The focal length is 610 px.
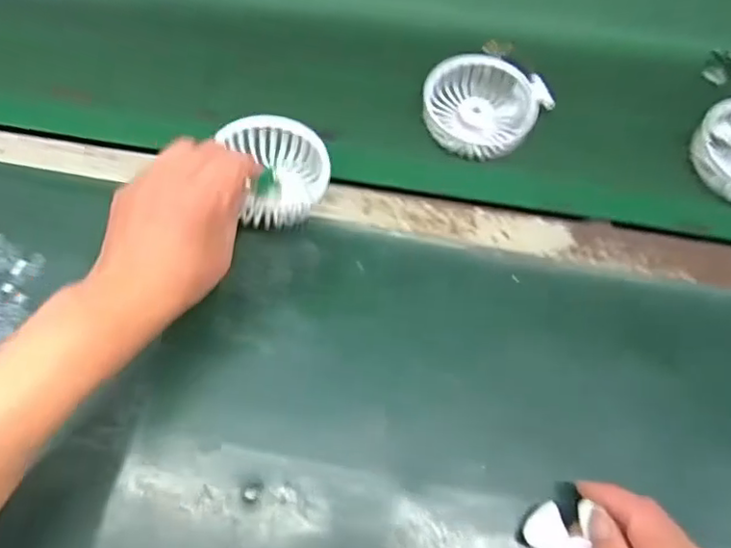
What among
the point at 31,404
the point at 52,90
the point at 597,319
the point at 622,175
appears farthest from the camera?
the point at 52,90

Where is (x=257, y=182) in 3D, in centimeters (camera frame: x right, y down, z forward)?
(-7.5, -6.3, 41.7)

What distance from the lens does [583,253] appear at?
48.1 cm

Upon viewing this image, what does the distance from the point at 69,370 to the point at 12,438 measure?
0.042m

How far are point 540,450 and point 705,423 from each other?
5.25 inches

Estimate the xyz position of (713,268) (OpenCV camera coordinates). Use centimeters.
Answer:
(26.3, -0.5, 47.7)

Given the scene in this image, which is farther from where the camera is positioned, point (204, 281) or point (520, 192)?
point (520, 192)

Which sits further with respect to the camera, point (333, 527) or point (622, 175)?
point (622, 175)

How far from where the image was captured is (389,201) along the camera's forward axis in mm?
493

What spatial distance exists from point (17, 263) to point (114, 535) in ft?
0.685

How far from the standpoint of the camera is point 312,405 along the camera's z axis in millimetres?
425

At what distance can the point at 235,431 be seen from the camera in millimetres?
414

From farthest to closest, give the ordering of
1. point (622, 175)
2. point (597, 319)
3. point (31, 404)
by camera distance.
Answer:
point (622, 175), point (597, 319), point (31, 404)

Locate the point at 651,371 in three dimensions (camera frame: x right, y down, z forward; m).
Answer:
(0.214, 0.073, 0.470)

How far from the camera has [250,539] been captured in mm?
387

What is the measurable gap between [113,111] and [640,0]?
27.17 inches

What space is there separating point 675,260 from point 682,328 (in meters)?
0.054

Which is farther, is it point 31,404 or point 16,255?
point 16,255

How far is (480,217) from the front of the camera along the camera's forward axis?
1.606ft

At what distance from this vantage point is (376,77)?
785 mm

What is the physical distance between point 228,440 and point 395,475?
114mm

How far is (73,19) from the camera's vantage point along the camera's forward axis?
778 millimetres

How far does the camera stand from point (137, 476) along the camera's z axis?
397mm
